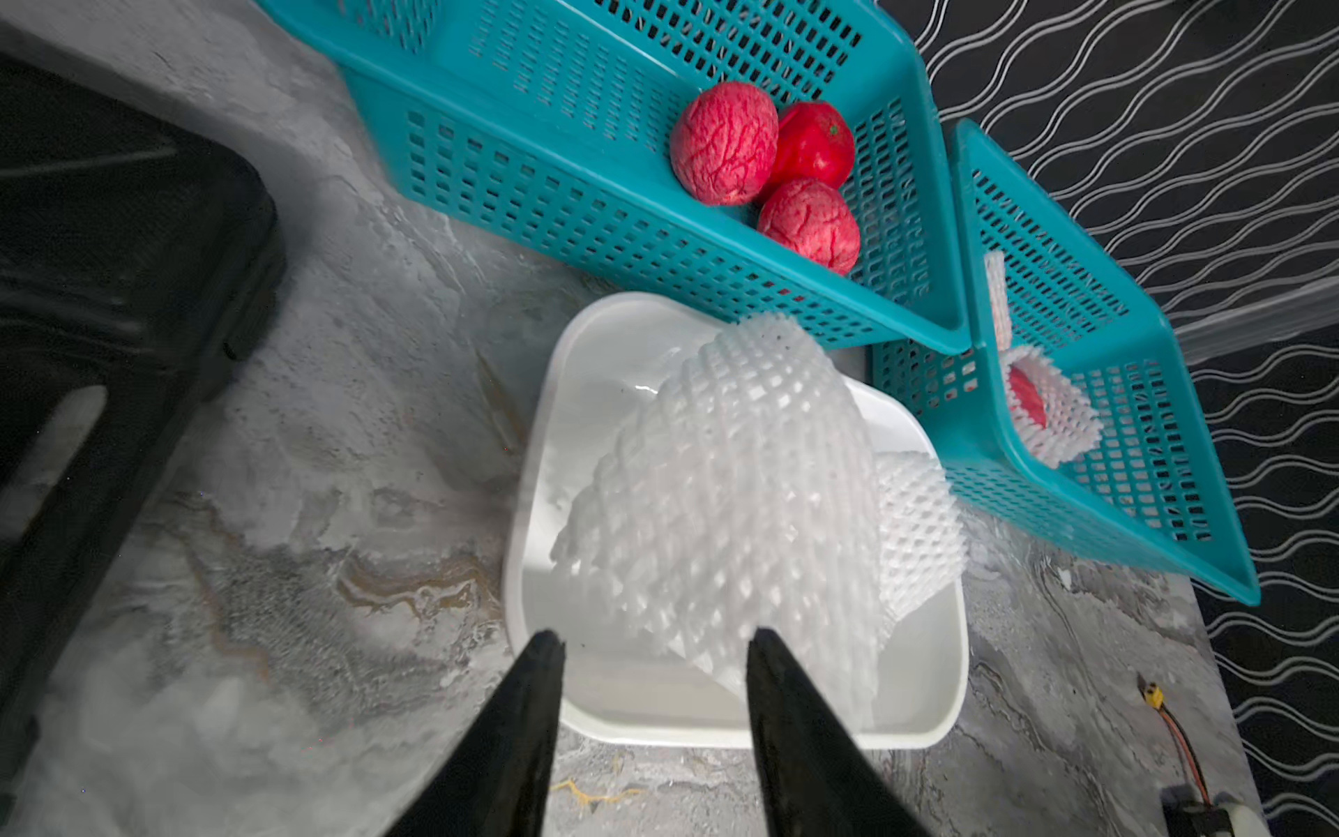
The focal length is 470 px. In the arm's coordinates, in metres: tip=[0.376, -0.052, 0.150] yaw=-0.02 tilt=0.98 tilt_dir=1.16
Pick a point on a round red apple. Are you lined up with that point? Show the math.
Round red apple: pixel (816, 144)
Where the gripper would land if it went straight down: (509, 634)
Offset right in the picture ~ 0.155 m
Offset up in the picture ~ 0.284 m
Picture right, in the arm's axes = (cos(yaw), sin(yaw)) = (cos(-0.02), sin(-0.02)) = (1.000, -0.020)
Picture up, in the arm's axes = (-sin(yaw), cos(yaw)) = (0.020, 1.000)
Move = offset right * picture right + offset up * picture up = 0.155 * (1.000, -0.020) + 0.284 * (0.020, 1.000) = (0.161, 0.281) m
Target = tip + move = (0.376, -0.052) + (0.161, 0.281) = (0.537, 0.229) m
Distance to move = sqrt(0.161**2 + 0.281**2) = 0.324 m
Lined up (within 0.02 m)? 0.324 >= 0.02, so no
